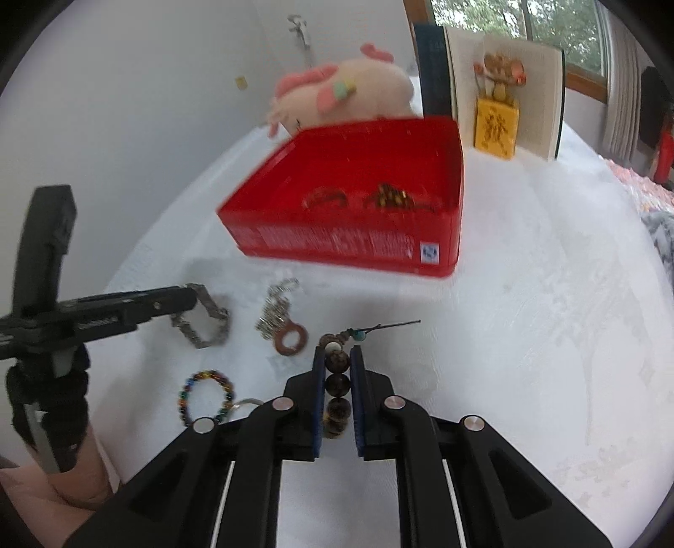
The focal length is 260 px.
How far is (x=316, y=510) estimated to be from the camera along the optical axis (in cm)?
12.5

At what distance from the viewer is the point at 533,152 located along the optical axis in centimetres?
29.8

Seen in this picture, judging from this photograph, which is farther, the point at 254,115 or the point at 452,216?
the point at 254,115

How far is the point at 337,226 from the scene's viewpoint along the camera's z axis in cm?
20.7

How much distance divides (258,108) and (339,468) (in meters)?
1.823

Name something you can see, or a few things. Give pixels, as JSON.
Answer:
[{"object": "wooden bead bracelet", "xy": [337, 382]}]

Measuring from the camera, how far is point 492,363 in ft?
0.509

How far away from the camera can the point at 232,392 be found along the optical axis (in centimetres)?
19.7

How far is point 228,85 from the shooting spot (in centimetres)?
107.9

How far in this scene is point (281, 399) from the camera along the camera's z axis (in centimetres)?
8.0

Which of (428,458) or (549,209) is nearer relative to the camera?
(428,458)

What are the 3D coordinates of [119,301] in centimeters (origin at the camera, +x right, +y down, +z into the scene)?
(-12.4, 0.8, 11.0)

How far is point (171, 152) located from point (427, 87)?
1.225 m

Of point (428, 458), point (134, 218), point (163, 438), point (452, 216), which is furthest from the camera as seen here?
point (134, 218)

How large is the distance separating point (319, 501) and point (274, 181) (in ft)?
1.223

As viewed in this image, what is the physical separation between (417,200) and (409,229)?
0.396ft

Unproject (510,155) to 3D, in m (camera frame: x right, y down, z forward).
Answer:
(0.272, -0.206, 0.296)

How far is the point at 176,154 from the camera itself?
39.11 inches
